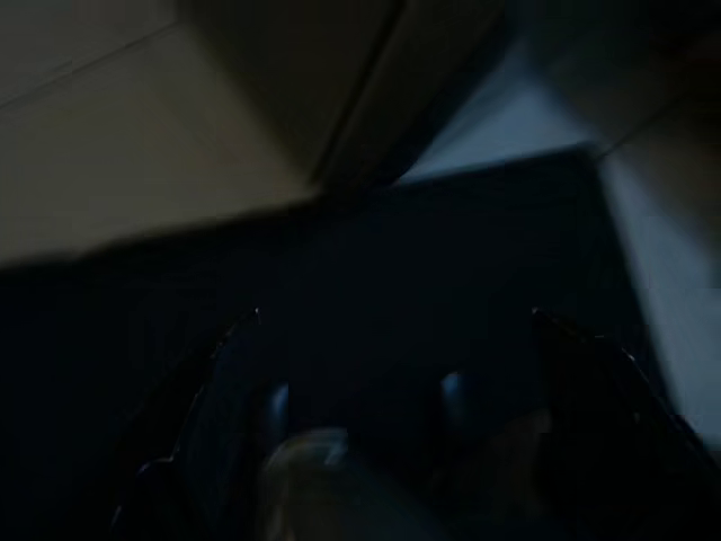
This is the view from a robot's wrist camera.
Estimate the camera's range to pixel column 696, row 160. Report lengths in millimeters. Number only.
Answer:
854
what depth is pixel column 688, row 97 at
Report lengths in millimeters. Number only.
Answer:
856
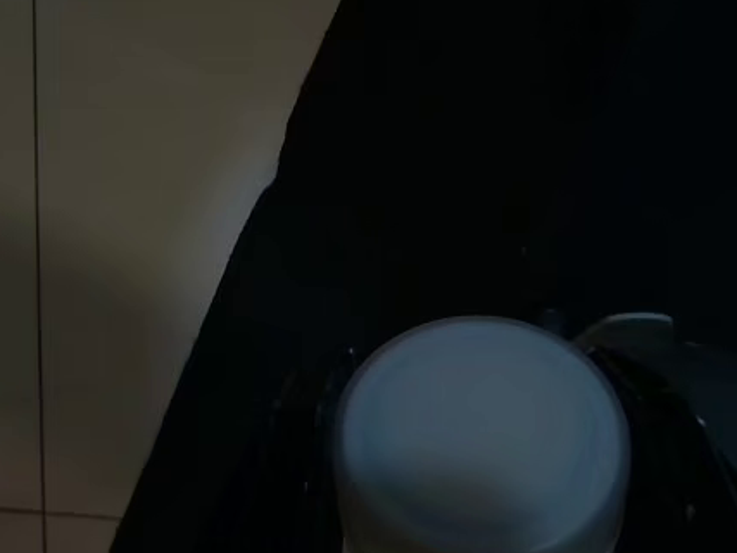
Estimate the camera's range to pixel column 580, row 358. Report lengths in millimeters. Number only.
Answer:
85
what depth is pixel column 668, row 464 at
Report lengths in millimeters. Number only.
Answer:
76
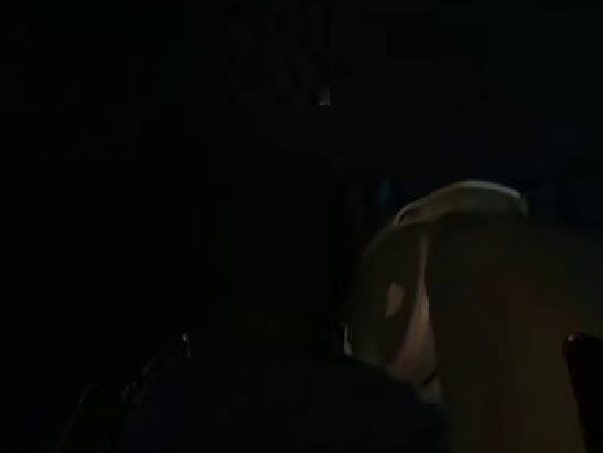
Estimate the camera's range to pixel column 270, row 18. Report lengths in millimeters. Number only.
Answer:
639
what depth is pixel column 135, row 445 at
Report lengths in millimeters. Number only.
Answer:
80
